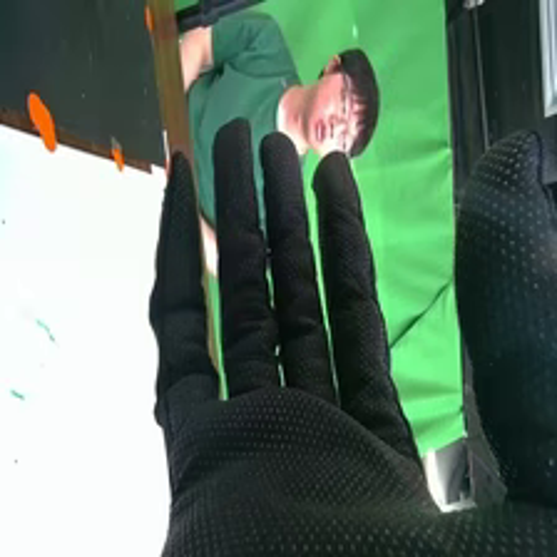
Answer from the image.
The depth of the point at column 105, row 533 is 0.2 m.
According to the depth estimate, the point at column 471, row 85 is 2.8 m from the camera.
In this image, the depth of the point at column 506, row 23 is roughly 2.3 m.
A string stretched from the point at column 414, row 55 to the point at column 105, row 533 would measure 1.7 m.
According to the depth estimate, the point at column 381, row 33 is 1.4 m from the camera.
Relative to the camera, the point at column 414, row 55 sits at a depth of 1.4 m.
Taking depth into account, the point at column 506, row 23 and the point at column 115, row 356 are 3.2 m apart.
